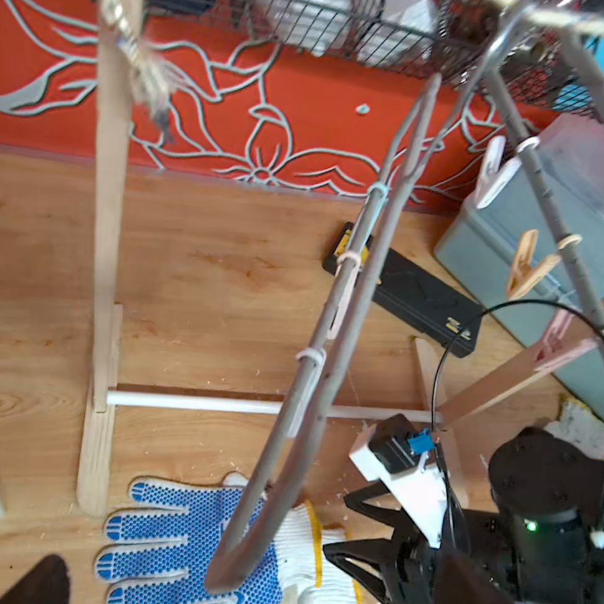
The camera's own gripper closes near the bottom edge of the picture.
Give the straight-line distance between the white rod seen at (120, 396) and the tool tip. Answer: Approximately 380 mm
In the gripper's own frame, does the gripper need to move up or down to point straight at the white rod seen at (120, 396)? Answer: Down
